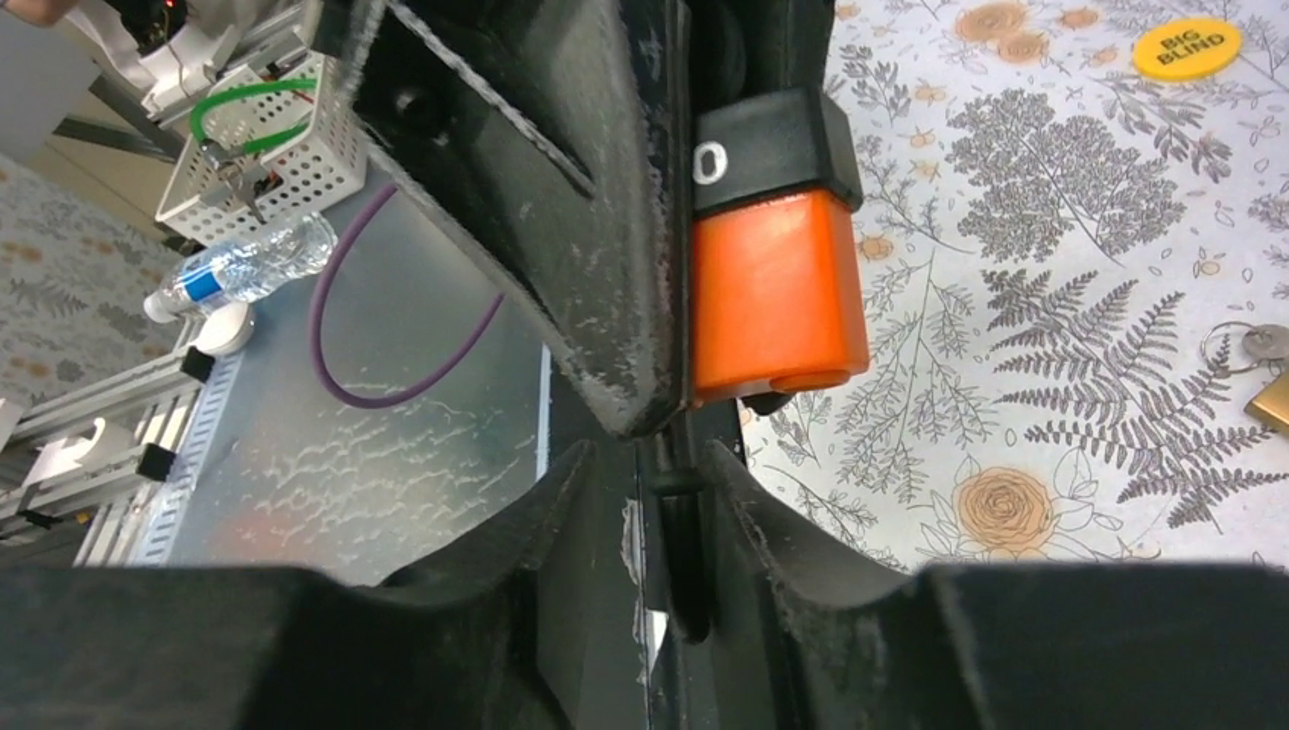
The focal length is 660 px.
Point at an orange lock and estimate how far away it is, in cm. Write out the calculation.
Location: (780, 338)
Edges: (768, 94), (783, 390)
Size in the image = sqrt((783 - 768)^2 + (390 - 94)^2) = 296 px
Physical size: about 4.2 cm
Depth = focal length * physical size / size in the image = 660 * 4.2 / 296 = 9.4 cm
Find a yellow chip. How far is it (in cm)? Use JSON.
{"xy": [1187, 49], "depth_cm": 38.4}
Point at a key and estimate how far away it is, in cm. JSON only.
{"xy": [1259, 349], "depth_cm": 28.2}
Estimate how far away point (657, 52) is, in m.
0.091
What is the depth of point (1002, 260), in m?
0.363
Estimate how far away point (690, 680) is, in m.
0.310
